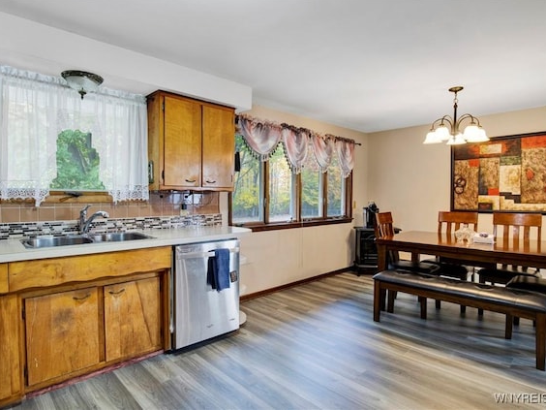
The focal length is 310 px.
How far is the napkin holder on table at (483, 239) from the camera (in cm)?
301.3
